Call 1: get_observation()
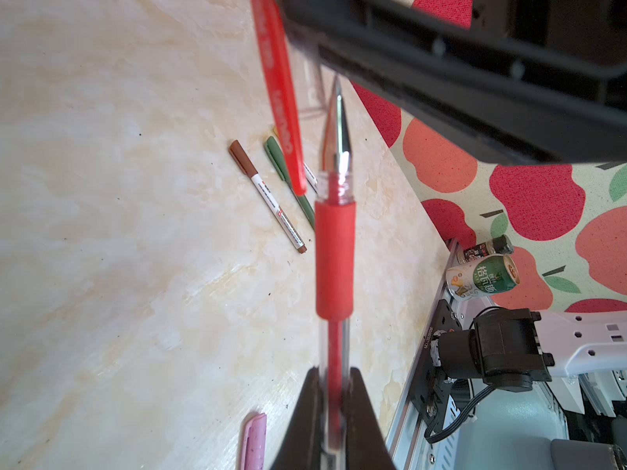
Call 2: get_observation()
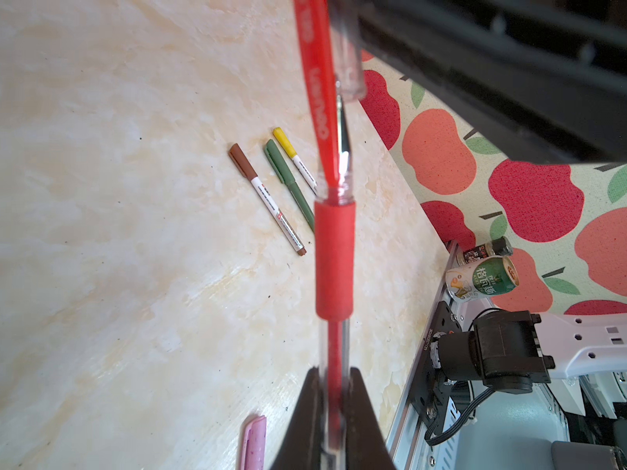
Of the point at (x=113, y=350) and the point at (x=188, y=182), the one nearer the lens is the point at (x=113, y=350).
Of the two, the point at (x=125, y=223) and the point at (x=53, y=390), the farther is the point at (x=125, y=223).
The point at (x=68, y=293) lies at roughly 19 centimeters from the camera.
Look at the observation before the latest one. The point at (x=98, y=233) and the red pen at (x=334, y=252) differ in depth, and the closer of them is the red pen at (x=334, y=252).
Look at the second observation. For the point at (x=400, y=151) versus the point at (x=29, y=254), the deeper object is the point at (x=400, y=151).
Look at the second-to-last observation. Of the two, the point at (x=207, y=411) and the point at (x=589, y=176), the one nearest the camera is the point at (x=207, y=411).
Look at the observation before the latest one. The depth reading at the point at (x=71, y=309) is 19 centimeters.
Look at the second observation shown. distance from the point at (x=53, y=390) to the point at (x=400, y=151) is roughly 64 centimeters
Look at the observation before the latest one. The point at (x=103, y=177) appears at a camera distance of 22 centimeters.
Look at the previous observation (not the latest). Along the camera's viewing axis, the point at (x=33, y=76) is 22 centimeters out.
